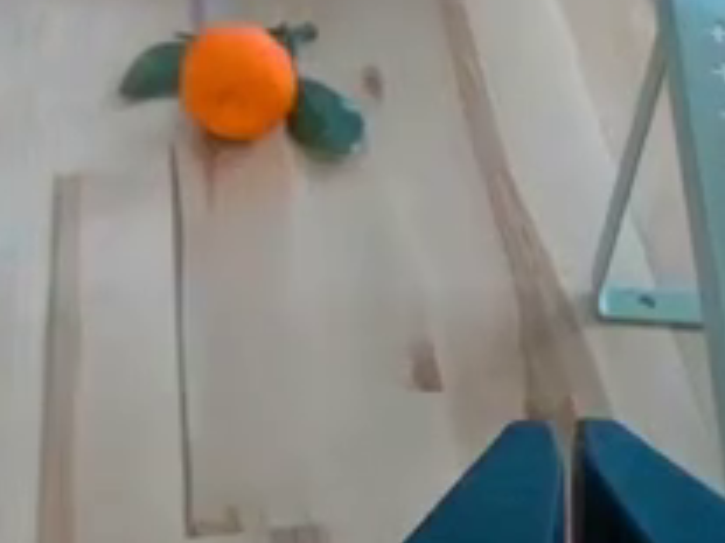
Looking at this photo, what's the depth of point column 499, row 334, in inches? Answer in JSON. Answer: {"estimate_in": 15.9}
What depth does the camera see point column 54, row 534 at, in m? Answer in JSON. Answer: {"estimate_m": 0.352}
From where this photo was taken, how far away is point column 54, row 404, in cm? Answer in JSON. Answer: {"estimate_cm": 38.0}
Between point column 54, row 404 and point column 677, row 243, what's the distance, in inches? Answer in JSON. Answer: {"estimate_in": 9.1}
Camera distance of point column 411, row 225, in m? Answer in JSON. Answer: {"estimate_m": 0.432}
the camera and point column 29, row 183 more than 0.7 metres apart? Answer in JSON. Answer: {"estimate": false}
